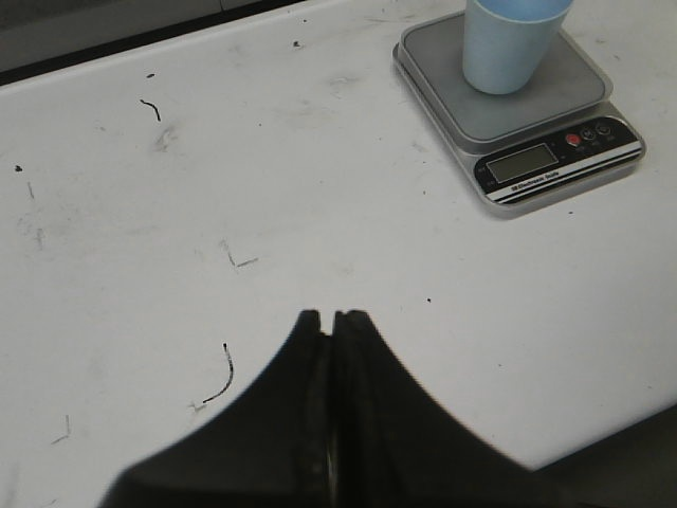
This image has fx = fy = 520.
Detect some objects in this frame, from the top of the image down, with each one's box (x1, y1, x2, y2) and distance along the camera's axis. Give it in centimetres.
- light blue cup: [463, 0, 573, 94]; 37.8 cm
- gray electronic scale: [394, 13, 645, 216]; 42.9 cm

